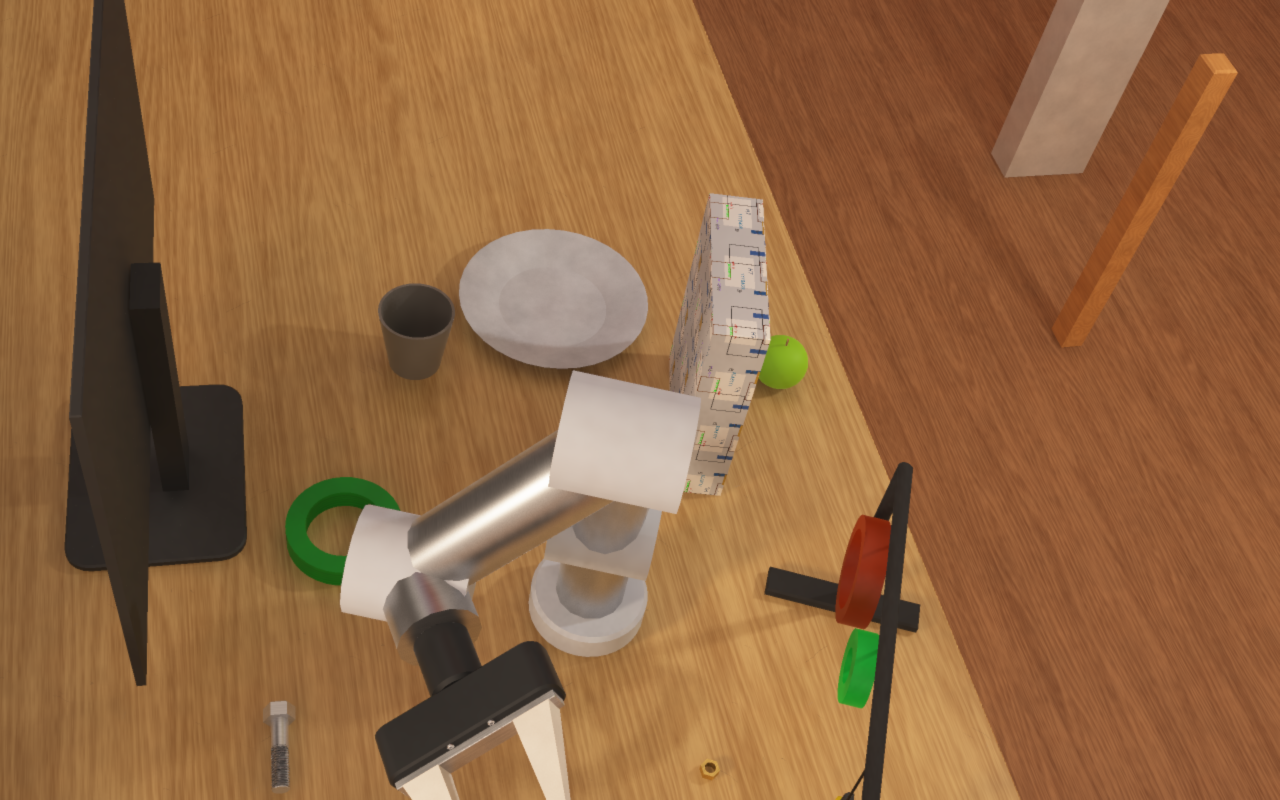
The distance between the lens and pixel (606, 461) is 1.02 m.
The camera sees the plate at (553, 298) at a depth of 1.71 m.
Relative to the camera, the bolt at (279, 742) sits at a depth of 1.30 m.
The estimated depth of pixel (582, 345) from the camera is 1.67 m.
